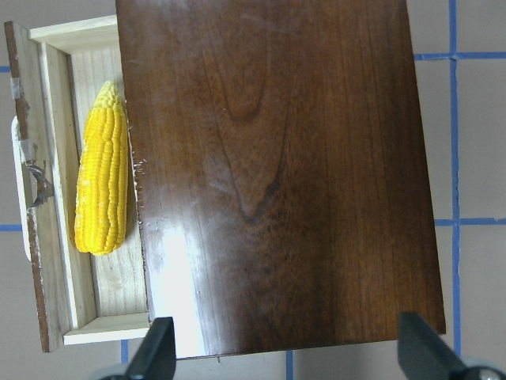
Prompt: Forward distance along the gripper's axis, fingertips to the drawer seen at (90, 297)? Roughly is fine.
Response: 24 cm

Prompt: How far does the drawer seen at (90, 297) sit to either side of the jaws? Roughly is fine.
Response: Left by 20 cm

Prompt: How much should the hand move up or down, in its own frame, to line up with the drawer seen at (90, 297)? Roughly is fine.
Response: Down by 9 cm

